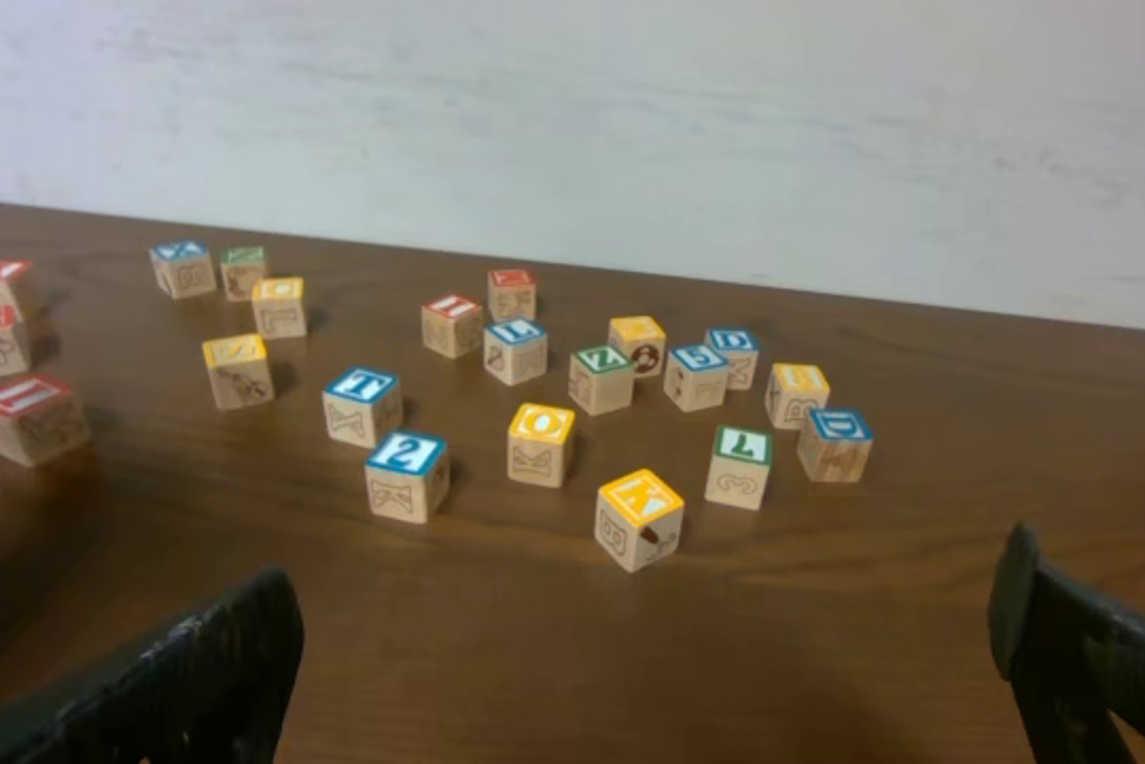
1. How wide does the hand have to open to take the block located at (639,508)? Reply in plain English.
roughly 4.4 centimetres
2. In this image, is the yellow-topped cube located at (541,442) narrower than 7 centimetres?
yes
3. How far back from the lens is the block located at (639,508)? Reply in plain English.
31.2 centimetres, roughly.
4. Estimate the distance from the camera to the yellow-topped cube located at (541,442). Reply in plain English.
Depth: 35.0 centimetres.
